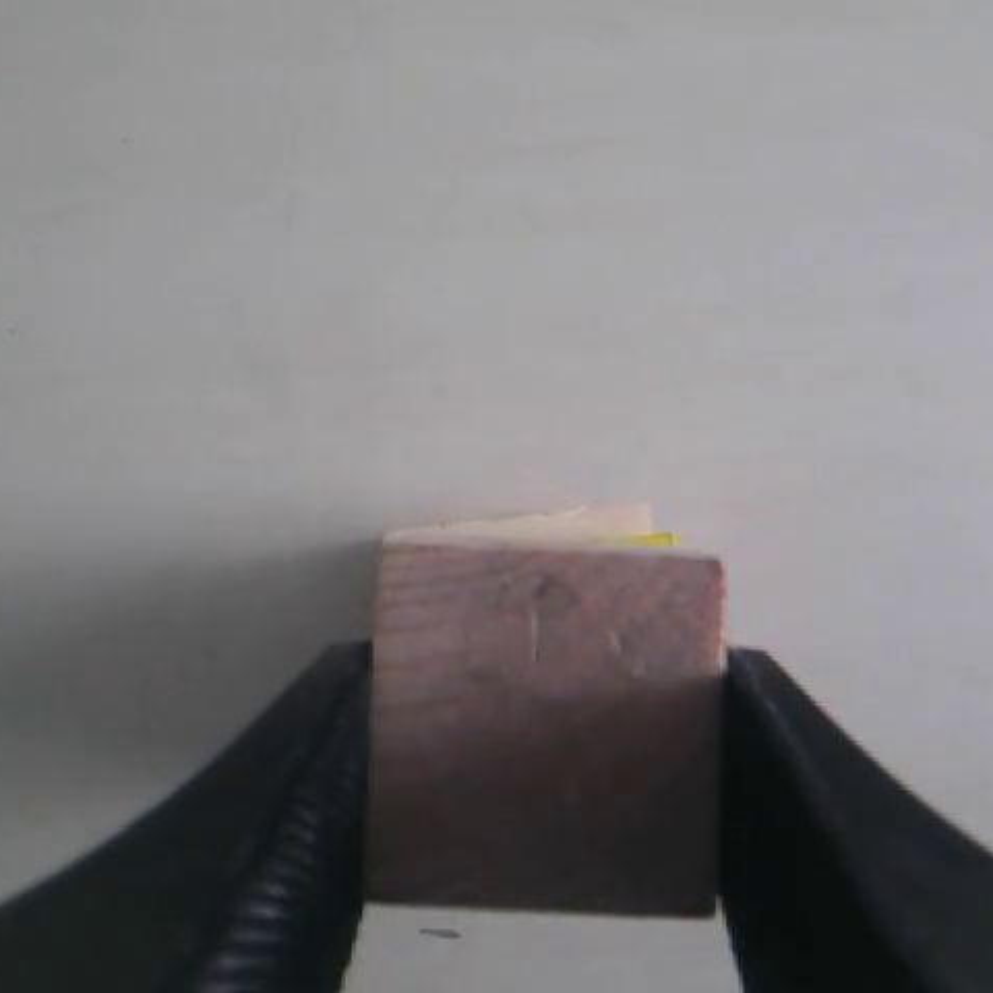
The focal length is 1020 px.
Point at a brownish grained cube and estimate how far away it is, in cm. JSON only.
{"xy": [472, 791], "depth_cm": 8.4}
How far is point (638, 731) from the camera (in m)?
0.108
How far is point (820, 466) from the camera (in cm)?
38.2
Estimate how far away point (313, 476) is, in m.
0.362
